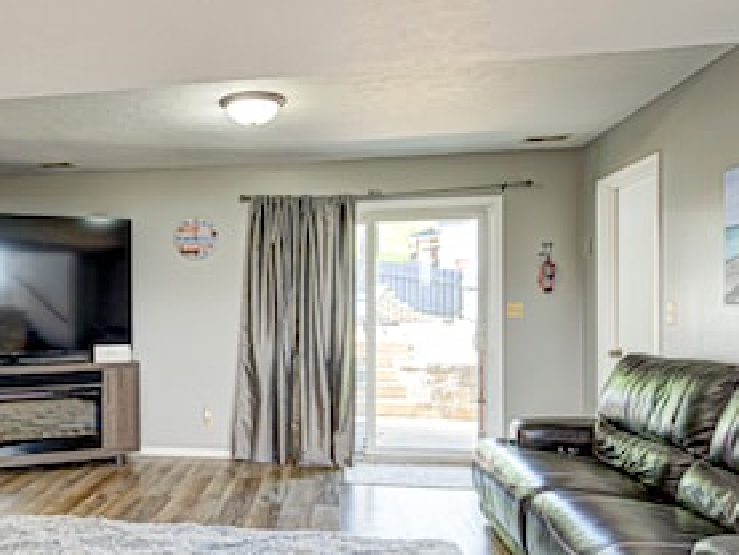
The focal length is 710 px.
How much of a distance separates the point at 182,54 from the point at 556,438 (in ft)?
9.38

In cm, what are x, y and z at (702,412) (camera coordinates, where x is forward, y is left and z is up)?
(332, -129, -57)

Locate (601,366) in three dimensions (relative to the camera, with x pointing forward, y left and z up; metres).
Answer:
(5.36, -1.47, -0.63)

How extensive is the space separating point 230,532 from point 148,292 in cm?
266

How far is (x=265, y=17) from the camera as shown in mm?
2264

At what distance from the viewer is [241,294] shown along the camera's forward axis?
574cm

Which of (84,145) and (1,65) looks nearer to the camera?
(1,65)

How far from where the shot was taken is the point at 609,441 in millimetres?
3925

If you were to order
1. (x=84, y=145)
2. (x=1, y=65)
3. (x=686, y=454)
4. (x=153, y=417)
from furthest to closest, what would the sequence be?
(x=153, y=417), (x=84, y=145), (x=686, y=454), (x=1, y=65)

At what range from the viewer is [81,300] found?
17.3 ft

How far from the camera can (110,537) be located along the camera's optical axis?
3405 millimetres

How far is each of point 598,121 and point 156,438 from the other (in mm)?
3941

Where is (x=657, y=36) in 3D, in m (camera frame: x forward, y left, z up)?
(2.75, -0.90, 0.79)

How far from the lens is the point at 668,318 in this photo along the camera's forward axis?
434 centimetres

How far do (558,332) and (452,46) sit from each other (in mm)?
3514

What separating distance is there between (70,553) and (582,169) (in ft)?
14.6

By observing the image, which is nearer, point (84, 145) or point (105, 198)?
point (84, 145)

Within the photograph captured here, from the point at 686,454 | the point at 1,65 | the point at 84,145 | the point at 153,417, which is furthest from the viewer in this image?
the point at 153,417

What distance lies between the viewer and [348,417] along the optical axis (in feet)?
18.3

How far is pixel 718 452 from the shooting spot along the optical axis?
3.08 metres

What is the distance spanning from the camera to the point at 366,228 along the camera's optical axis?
19.4ft

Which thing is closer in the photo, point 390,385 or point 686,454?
point 686,454

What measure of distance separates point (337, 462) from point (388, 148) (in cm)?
240
